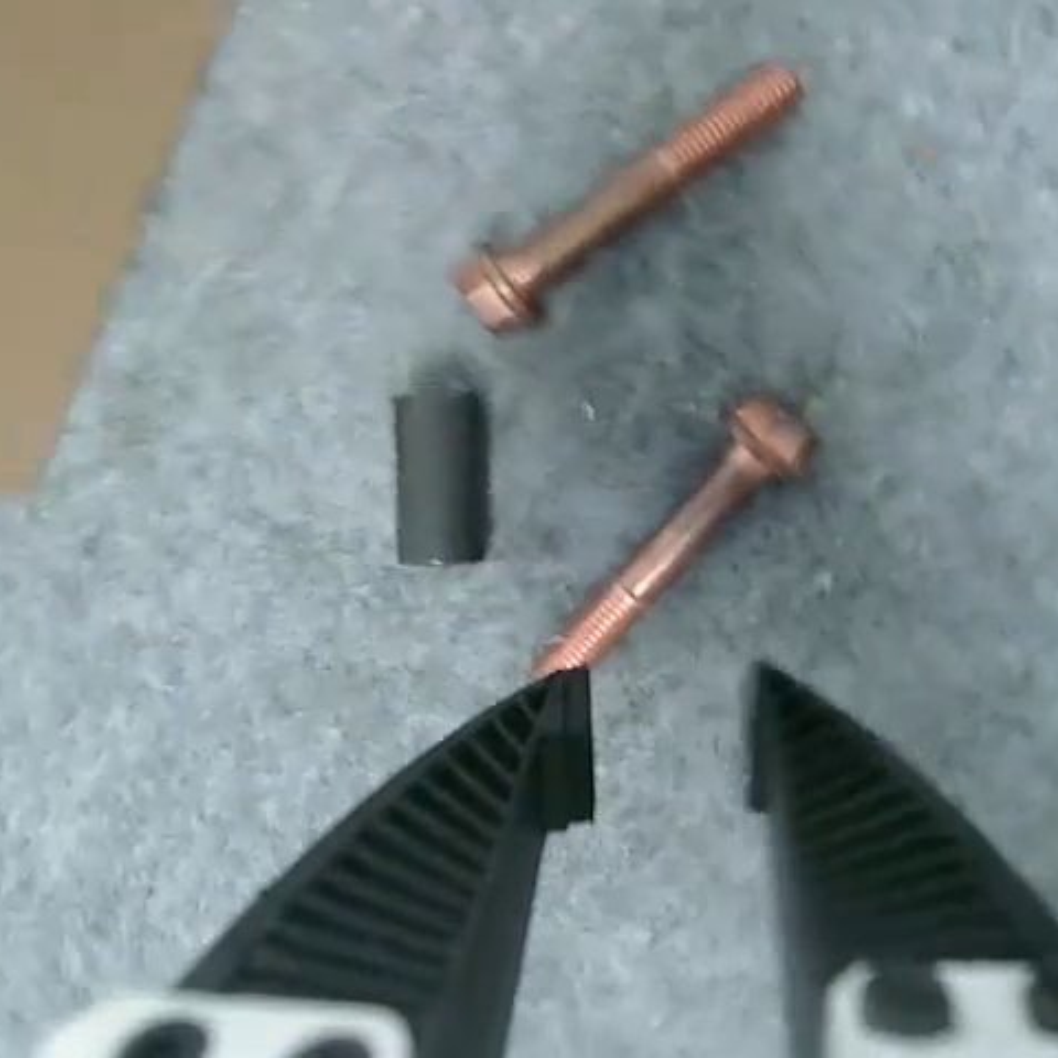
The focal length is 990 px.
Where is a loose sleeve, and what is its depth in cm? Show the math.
Location: (441, 474)
Edges: (395, 473), (488, 471)
Size in pixels = √((488 − 395)² + (473 − 471)²) = 93 px
Physical size ≈ 1.8 cm
Distance = focal length × physical size ÷ size in pixels = 990 × 1.8 ÷ 93 = 19.2 cm
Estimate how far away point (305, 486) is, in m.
0.220
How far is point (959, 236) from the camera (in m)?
0.186
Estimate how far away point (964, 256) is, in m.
0.186
